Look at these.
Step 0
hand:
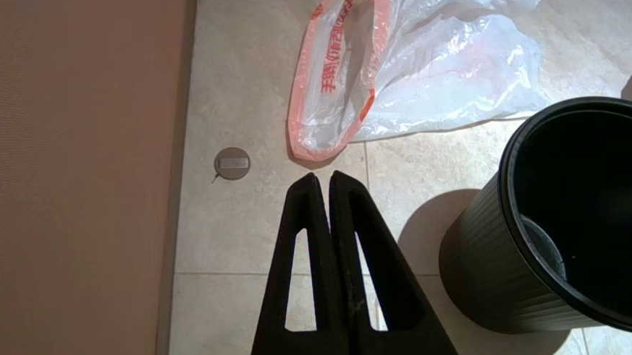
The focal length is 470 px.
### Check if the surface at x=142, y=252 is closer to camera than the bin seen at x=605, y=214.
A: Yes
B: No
A

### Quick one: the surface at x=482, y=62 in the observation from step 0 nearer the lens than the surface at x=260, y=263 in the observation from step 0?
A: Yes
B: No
B

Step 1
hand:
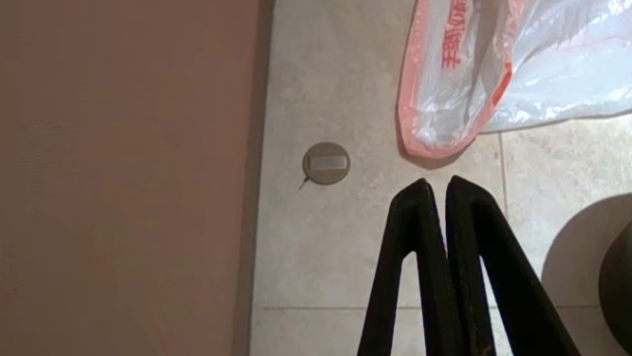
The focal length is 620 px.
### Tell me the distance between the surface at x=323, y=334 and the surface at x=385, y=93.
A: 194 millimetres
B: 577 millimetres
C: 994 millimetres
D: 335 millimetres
D

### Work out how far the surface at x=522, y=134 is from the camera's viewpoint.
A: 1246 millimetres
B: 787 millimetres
B

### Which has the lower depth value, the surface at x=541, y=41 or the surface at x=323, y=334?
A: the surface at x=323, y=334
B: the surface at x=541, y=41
A

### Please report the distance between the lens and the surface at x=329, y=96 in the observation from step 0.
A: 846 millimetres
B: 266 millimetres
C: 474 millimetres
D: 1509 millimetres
A

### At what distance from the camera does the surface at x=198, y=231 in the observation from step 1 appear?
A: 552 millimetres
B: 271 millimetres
A

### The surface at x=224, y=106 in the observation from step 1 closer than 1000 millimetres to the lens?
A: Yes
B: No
A

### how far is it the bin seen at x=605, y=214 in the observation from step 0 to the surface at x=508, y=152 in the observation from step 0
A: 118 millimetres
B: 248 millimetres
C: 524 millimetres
B

